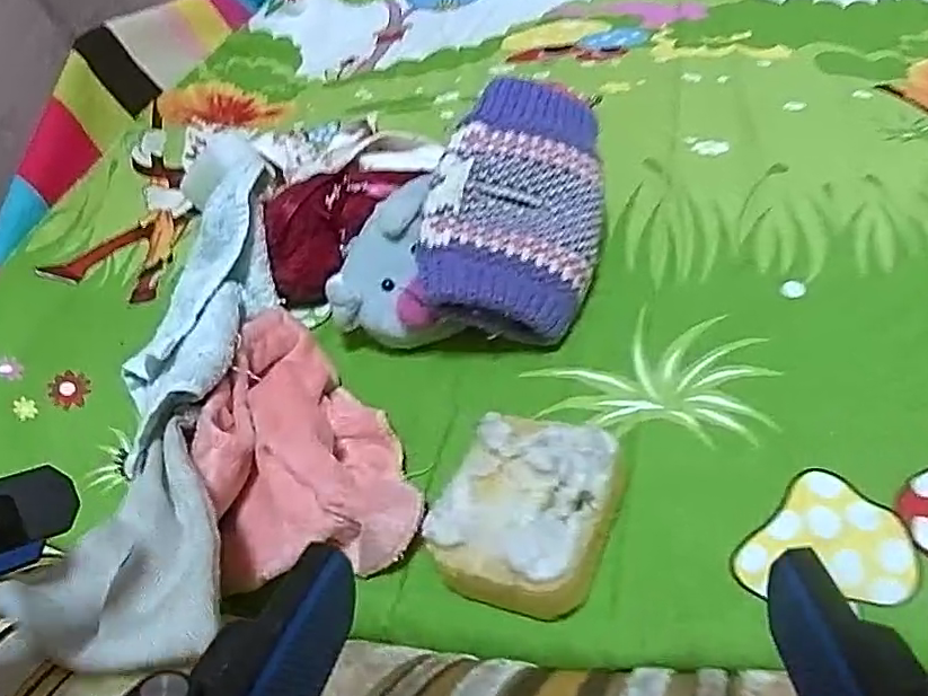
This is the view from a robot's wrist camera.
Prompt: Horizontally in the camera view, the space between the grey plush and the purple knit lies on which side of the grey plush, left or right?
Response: Right.

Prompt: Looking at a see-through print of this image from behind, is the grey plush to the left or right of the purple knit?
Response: Right.

